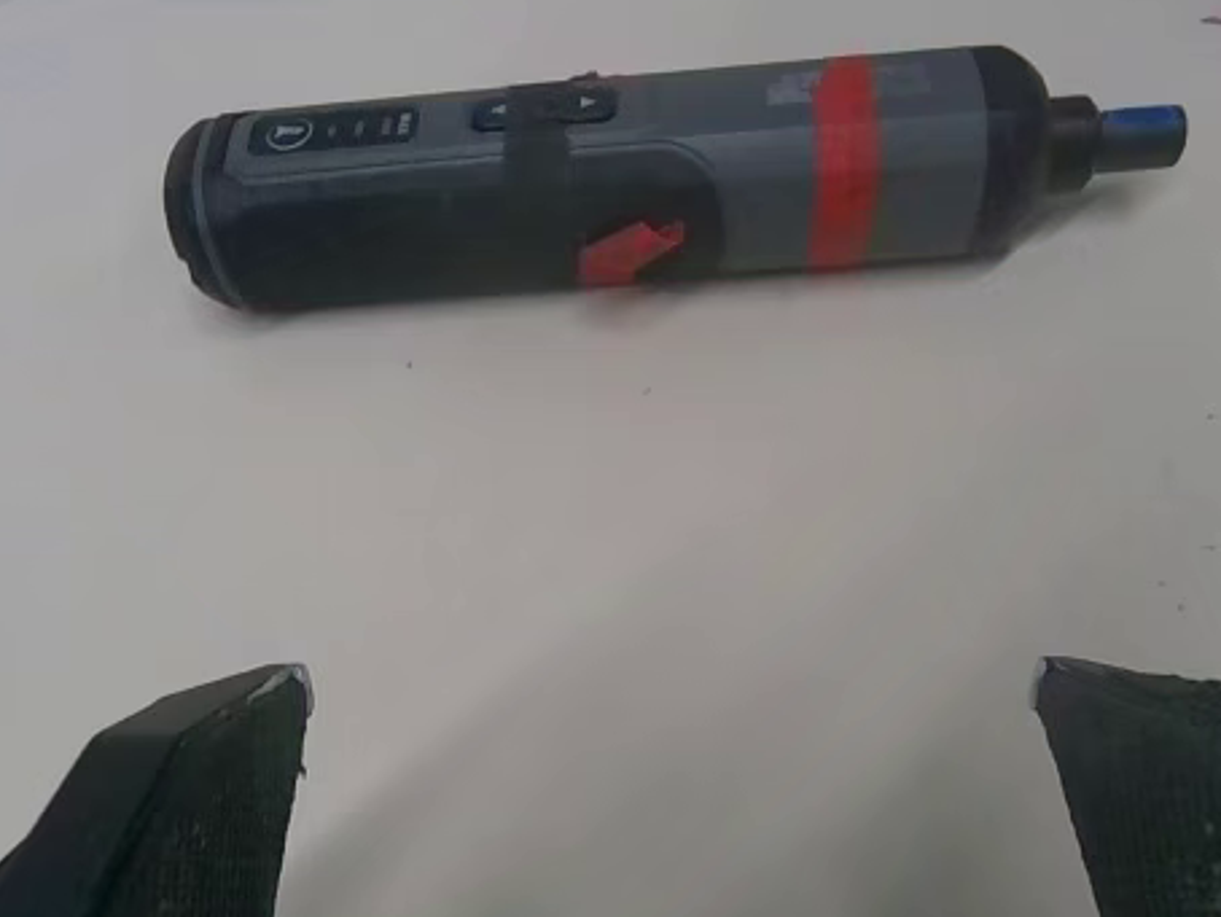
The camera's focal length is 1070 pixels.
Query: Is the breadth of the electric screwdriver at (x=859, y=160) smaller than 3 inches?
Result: yep
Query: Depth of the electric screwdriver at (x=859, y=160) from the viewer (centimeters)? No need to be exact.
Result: Depth: 18 centimeters.
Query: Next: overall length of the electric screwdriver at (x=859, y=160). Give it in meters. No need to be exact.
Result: 0.18 meters, roughly.
